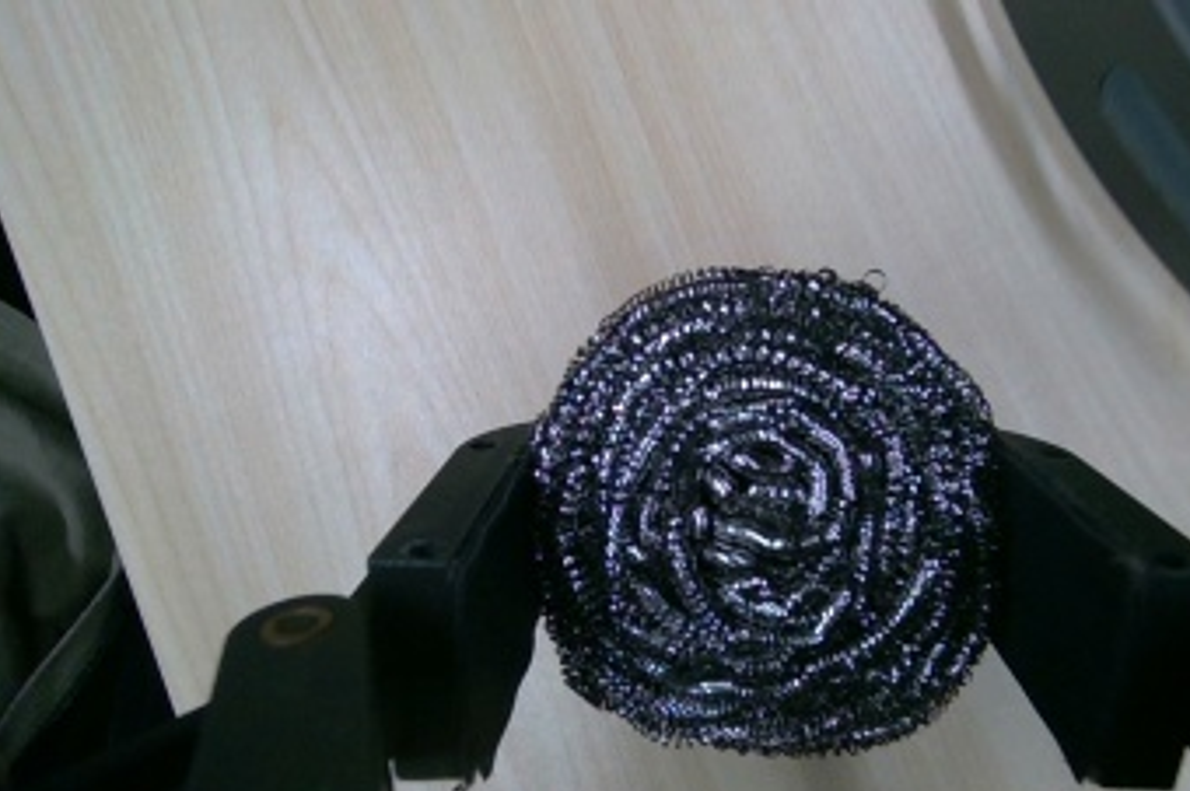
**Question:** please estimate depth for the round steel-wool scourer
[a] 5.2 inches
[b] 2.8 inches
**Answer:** b

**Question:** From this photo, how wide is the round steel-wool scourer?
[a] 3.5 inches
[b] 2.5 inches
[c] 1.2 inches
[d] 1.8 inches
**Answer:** d

